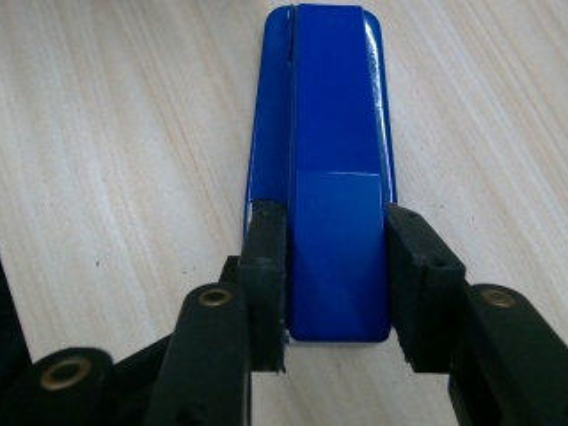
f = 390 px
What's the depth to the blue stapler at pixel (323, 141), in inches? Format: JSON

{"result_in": 4.0}

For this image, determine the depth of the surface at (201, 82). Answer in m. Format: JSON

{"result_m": 0.163}

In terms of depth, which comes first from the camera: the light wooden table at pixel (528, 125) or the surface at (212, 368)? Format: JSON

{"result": "surface at (212, 368)"}

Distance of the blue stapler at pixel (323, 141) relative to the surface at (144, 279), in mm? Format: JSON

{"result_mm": 88}

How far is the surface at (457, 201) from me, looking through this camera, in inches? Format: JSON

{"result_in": 6.1}

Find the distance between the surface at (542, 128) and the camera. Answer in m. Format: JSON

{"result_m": 0.162}

